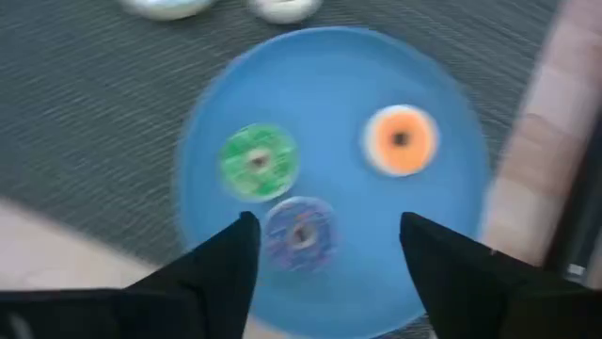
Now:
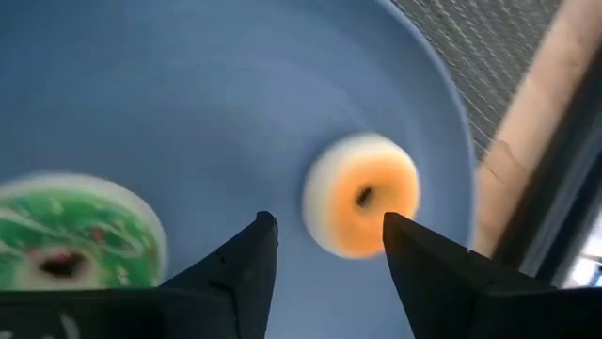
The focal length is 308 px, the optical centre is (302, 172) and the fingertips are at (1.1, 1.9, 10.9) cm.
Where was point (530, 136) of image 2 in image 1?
[570, 108]
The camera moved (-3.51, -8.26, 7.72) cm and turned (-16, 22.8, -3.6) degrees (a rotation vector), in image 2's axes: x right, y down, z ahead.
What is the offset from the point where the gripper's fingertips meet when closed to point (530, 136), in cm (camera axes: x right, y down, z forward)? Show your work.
In image 1: (570, 108)
Lens distortion: small
Without the rotation = (570, 108) rotated by (16, -22.8, 3.6) degrees = (421, 47)
Shift in x = 421 - 530 = -109 px
Pixels from centre = 421 - 302 = 119 px
Depth = (focal length * move right - pixels from centre * move ahead) / shift = (308 * (-3.51) - 119 * 7.72) / (-109) = (-1081.08 - 918.68) / (-109) = -1999.76 / (-109) = 18.3 cm
Right of the camera ~ 13.8 cm
Down from the camera ~ -2.2 cm
Offset = (right, down, depth) - fingertips = (13.8, -2.2, 18.3) - (1.1, 1.9, 10.9) = (12.7, -4.1, 7.4) cm
Between the fingers? no
